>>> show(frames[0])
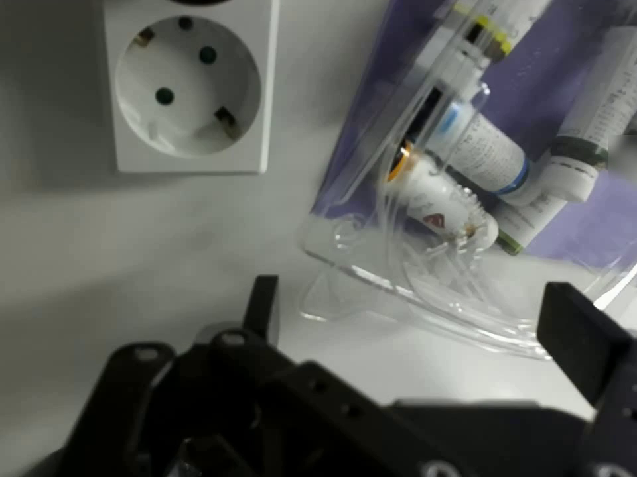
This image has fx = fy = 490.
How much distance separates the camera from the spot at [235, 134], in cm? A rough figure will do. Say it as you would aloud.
fifteen centimetres
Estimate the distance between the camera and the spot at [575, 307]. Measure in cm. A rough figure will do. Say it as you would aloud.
fourteen centimetres
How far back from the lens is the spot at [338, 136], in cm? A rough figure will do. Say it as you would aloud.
twenty centimetres
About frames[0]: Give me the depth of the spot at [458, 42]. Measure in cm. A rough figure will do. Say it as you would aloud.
fifteen centimetres
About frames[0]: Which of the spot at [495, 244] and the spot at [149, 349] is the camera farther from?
the spot at [495, 244]
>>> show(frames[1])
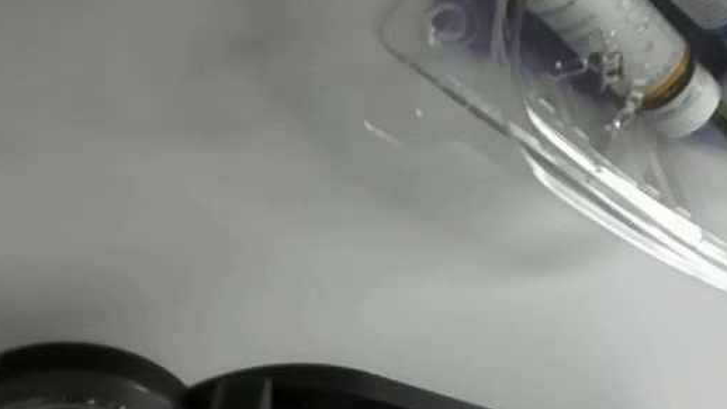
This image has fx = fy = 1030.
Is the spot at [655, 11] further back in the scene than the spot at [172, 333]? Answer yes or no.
no
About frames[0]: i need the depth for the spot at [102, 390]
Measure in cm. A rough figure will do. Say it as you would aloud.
ten centimetres
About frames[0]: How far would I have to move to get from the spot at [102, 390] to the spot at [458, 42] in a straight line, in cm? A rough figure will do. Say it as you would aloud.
fourteen centimetres
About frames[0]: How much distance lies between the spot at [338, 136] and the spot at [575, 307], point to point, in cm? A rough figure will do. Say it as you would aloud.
eleven centimetres
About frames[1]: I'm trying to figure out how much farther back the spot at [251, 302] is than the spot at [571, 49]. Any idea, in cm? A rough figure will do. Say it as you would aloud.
five centimetres
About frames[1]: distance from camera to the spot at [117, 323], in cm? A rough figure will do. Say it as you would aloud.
thirty-five centimetres
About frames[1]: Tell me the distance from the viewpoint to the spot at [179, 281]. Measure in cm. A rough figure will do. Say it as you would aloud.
thirty-four centimetres
